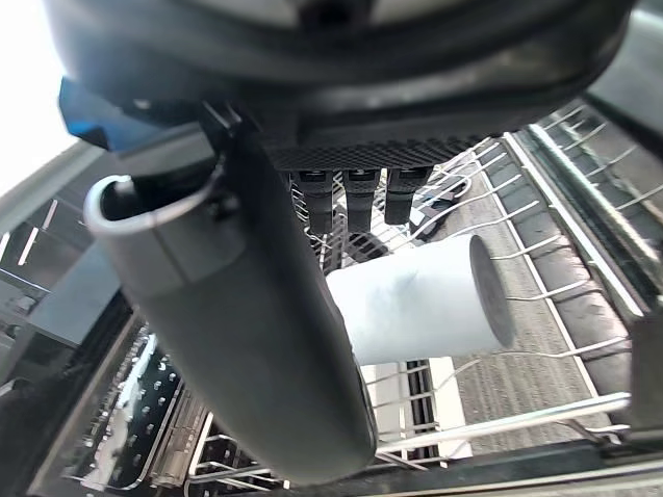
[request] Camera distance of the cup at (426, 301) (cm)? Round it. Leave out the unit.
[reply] 17
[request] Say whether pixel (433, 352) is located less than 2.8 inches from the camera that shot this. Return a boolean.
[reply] False
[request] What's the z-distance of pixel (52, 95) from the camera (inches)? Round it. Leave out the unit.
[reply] 11
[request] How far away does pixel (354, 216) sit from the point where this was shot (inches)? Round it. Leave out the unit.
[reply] 6
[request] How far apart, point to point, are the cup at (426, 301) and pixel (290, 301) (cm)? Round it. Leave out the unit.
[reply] 12
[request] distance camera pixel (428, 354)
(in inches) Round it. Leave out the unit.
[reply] 7
